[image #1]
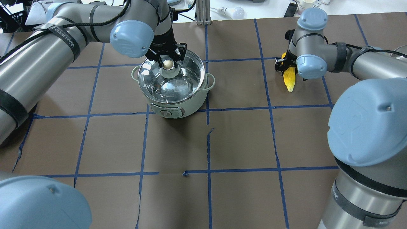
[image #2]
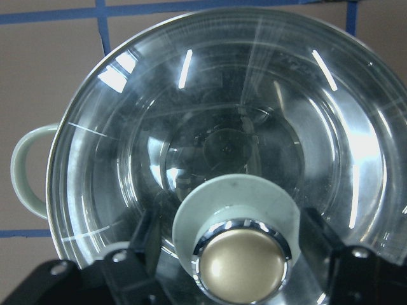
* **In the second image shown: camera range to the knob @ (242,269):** 128 mm
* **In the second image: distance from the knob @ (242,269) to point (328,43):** 135 mm
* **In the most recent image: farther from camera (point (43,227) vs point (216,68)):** point (43,227)
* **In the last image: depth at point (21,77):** 311 mm
